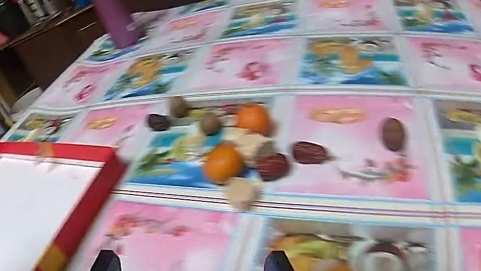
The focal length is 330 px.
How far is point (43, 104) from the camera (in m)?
0.526
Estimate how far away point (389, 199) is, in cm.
20.5
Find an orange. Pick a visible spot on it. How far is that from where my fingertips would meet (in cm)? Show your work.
Where the fingertips would meet: pixel (195, 262), depth ~ 12.9 cm
Orange: pixel (223, 164), depth ~ 25.4 cm
Forward = object depth - fingertip depth = 25.4 - 12.9 = 12.5 cm
Right of the fingertips ~ 2.3 cm
Down from the fingertips ~ -4.3 cm
Distance = sqrt(forward**2 + right**2 + down**2) = sqrt(12.5**2 + 2.3**2 + (-4.3)**2) = 13.4 cm
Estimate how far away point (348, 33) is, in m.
0.386
